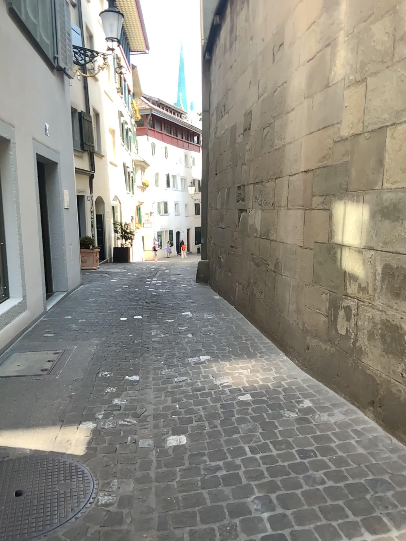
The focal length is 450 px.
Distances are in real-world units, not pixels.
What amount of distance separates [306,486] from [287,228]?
2.31 m

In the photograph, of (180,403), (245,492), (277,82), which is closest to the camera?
(245,492)

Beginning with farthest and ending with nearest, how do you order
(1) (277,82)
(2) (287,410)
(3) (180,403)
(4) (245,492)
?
(1) (277,82) → (3) (180,403) → (2) (287,410) → (4) (245,492)

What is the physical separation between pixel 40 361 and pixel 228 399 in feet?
5.99

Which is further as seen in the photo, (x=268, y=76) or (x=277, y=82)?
(x=268, y=76)

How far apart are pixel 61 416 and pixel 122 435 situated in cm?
51

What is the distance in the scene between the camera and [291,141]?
384 cm

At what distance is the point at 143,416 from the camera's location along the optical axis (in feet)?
9.61

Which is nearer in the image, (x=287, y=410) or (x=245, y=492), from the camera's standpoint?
(x=245, y=492)

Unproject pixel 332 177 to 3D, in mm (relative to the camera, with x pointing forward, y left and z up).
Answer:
(3127, -893, 637)

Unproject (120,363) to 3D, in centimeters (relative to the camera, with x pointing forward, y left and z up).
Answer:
(395, 73, -83)

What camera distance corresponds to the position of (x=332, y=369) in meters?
3.17

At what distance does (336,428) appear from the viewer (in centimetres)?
262

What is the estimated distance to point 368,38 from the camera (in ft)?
8.79

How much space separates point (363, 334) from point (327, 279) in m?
0.54

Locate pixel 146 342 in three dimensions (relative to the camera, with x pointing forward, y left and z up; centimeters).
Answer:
(460, 59, -75)

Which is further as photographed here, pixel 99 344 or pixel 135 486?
pixel 99 344

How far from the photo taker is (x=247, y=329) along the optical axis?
489 centimetres

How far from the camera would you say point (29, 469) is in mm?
2348

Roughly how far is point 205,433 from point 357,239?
4.98 ft

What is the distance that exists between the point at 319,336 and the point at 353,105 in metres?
1.62

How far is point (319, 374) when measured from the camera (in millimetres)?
3350

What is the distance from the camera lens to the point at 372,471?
2.21 meters
